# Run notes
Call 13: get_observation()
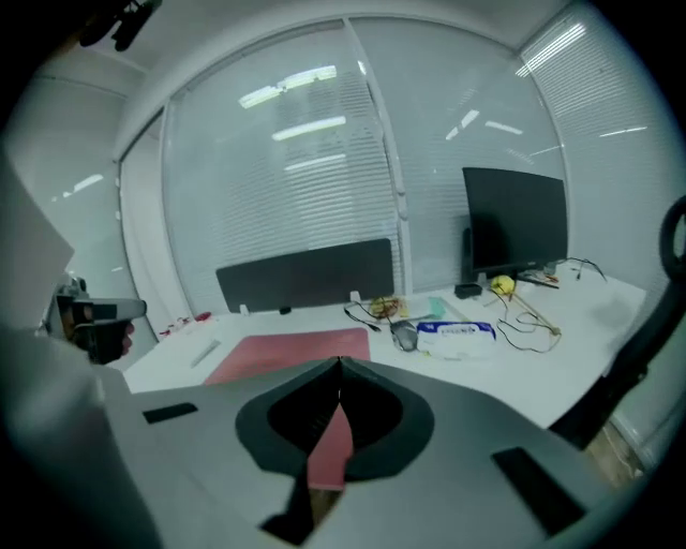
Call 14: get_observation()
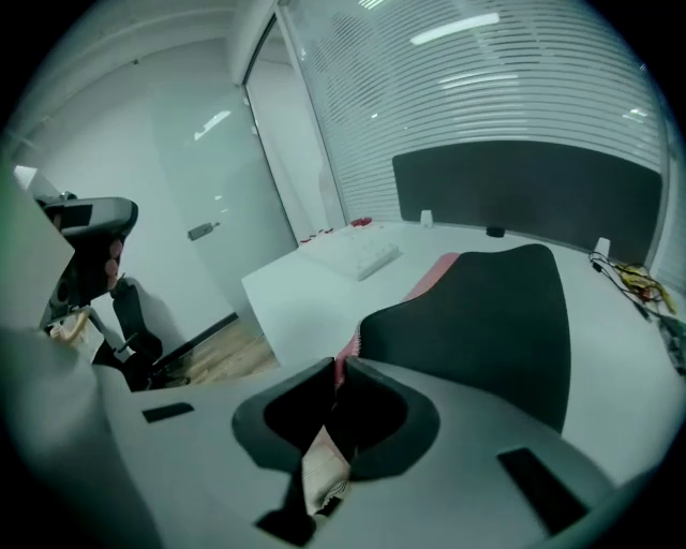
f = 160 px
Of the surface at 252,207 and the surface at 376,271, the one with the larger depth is the surface at 252,207.
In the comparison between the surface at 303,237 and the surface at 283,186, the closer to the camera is the surface at 283,186.
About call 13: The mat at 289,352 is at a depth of 0.420 meters.
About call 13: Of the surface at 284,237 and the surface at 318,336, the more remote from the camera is the surface at 284,237.
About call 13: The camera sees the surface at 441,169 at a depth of 0.515 meters.
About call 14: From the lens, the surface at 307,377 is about 0.078 meters away.
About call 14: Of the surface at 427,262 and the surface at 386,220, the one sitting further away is the surface at 386,220.
